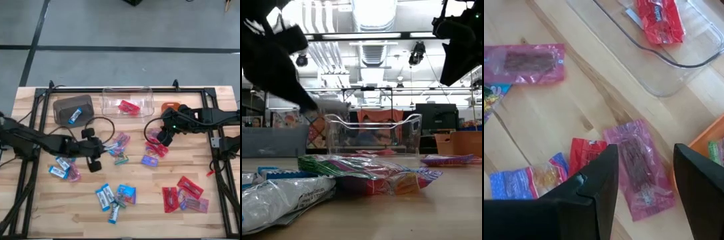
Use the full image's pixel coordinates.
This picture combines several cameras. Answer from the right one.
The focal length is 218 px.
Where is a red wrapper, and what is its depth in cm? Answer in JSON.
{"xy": [582, 154], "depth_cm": 25.9}
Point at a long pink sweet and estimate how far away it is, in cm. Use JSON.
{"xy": [638, 167], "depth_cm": 25.8}
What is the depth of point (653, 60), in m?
0.300
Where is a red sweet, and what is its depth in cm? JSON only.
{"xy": [660, 19], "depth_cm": 30.4}
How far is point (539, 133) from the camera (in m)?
0.265
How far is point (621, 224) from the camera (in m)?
0.245
